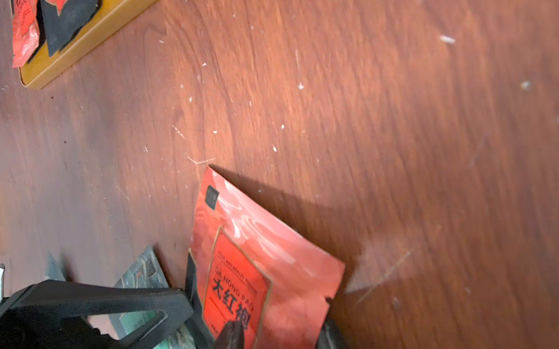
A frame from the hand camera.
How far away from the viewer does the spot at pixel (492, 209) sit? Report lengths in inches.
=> Depth: 2.5 inches.
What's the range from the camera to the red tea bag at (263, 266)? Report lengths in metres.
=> About 0.099 metres from the camera.
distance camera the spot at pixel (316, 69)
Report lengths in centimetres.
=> About 8.9 centimetres.
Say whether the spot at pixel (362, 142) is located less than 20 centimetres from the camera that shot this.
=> Yes
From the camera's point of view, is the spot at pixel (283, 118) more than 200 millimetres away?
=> No
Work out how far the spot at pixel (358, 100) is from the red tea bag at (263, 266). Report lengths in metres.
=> Just about 0.065 metres.
